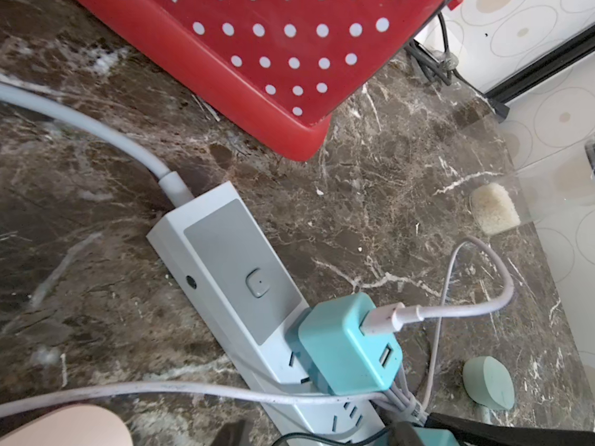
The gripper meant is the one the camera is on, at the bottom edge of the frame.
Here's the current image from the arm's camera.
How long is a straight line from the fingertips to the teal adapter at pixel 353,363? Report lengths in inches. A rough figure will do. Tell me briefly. 3 inches.
